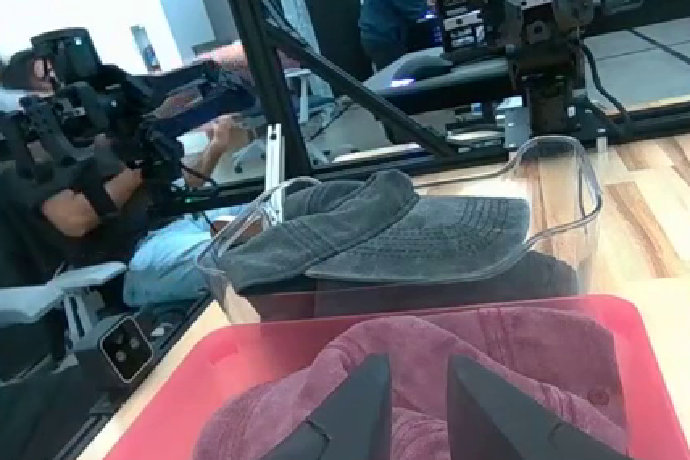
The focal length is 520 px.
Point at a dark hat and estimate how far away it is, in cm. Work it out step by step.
Pixel: (365, 233)
Opposite edges: (258, 234), (529, 220)
Apparent span = √((529 − 258)² + (234 − 220)²) = 271 px
Real span ≈ 16.9 cm
Distance = focal length × real span / apparent span = 520 × 16.9 / 271 = 32.4 cm
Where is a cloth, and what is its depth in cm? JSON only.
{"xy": [544, 347], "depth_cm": 23.4}
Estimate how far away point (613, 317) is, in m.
0.257
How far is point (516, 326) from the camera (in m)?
0.243
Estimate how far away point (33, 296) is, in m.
0.856
